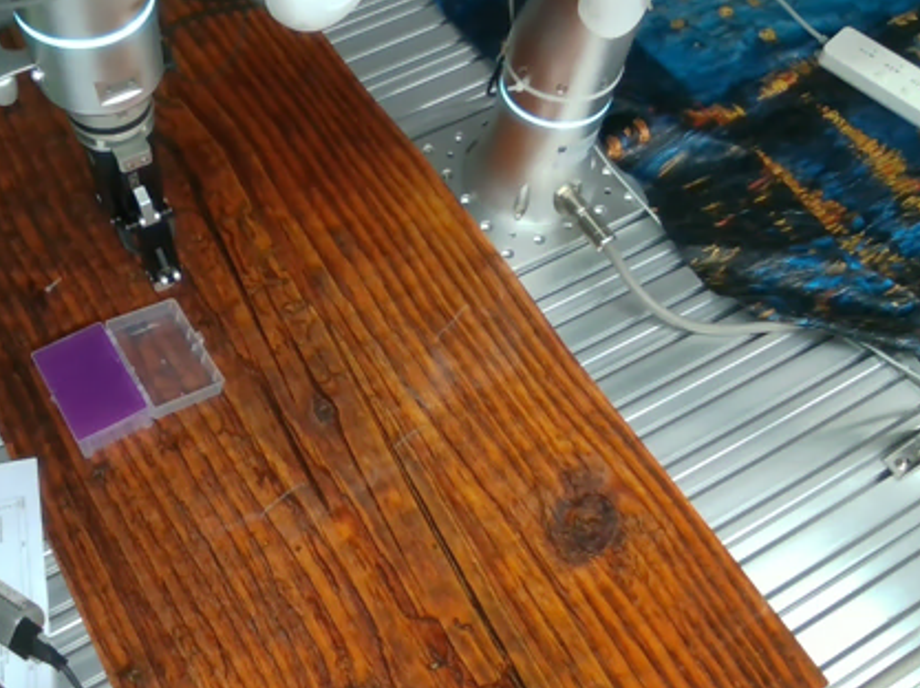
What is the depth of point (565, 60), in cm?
102.6
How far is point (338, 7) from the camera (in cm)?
67.9
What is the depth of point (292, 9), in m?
0.657
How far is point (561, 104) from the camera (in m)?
1.077
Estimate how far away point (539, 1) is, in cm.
100.8
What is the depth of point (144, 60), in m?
0.748
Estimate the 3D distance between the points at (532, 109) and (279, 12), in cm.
50.6
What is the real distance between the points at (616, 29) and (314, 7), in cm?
45.3
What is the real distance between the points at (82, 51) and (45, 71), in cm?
4.6
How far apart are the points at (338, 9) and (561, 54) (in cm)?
41.7
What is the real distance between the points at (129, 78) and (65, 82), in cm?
4.6
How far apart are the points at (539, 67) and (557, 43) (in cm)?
3.9
